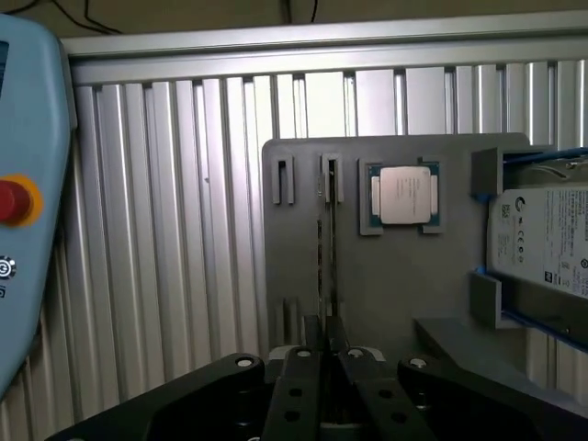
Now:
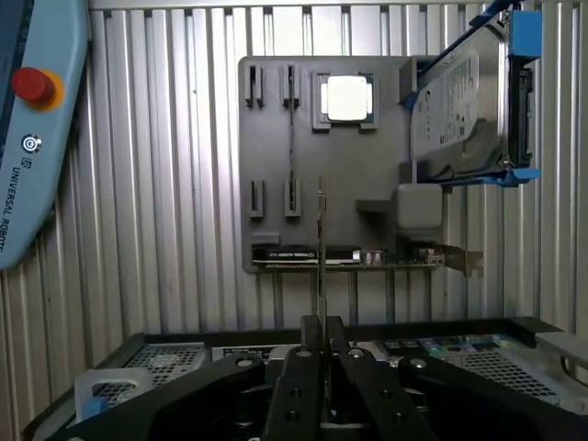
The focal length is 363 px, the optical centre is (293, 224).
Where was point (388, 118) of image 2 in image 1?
[456, 215]
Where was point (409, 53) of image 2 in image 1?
[483, 127]
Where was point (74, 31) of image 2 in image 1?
[53, 124]
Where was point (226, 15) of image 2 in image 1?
[245, 83]
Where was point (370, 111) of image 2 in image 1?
[435, 211]
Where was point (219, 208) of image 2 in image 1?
[240, 326]
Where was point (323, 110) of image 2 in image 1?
[374, 211]
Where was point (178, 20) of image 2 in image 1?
[185, 94]
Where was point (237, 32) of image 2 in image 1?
[260, 105]
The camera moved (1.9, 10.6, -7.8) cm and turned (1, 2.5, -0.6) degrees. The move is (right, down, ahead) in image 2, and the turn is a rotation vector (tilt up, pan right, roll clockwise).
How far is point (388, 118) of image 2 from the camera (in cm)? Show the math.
Match in image 1: (456, 215)
Lens distortion: small
Without the rotation = (456, 215) rotated by (-1, -2.5, 0.6) degrees = (437, 223)
Shift in y = 223 − 118 = 105 px
Pixels from centre = 223 − 224 = -1 px
Depth = (focal length × move down − pixels from centre × move ahead) / shift = (363 × 10.6 − (-1) × (-7.8)) / 105 = (3847.8 − 7.8) / 105 = 3840 / 105 = 36.6 cm
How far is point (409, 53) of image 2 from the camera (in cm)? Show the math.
Match in image 1: (483, 127)
Lens distortion: small
Without the rotation = (483, 127) rotated by (-1, -2.5, 0.6) degrees = (463, 138)
Shift in y = 138 − 53 = 85 px
Pixels from centre = 138 − 224 = -86 px
Depth = (focal length × move down − pixels from centre × move ahead) / shift = (363 × 10.6 − (-86) × (-7.8)) / 85 = (3847.8 − 670.8) / 85 = 3177 / 85 = 37.4 cm
